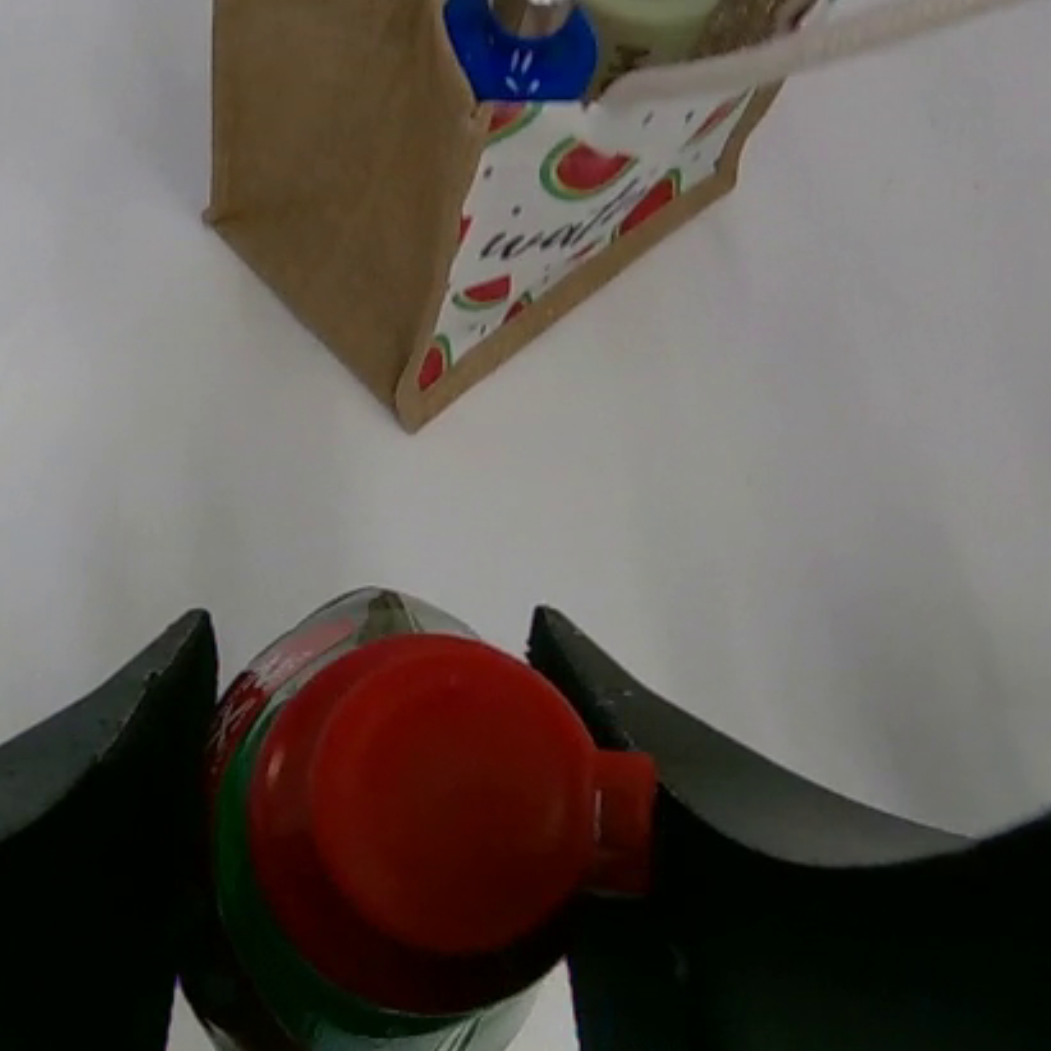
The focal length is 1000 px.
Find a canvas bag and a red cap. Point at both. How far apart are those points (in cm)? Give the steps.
Canvas bag: pixel (425, 226), depth ≈ 33.7 cm
Red cap: pixel (433, 799), depth ≈ 7.7 cm
Offset across the image ≈ 12.0 cm
Depth offset = 33.7 - 7.7 = 26.0 cm
Total distance = √(offset across the image² + depth offset²) = √(12.0² + 26.0²) = 28.6 cm
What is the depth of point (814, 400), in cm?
44.6
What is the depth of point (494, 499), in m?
0.408
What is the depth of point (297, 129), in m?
0.361
